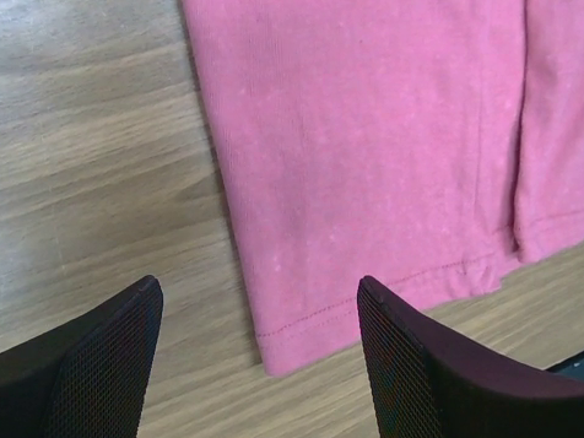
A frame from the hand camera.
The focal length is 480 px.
can u tell if the soft pink t-shirt located at (436, 101) is left or right of gripper Answer: right
Robot, how far forward along the tool axis is the soft pink t-shirt located at (436, 101) from your fingertips (millimetres)? Roughly is fine. Digits only. Answer: 97
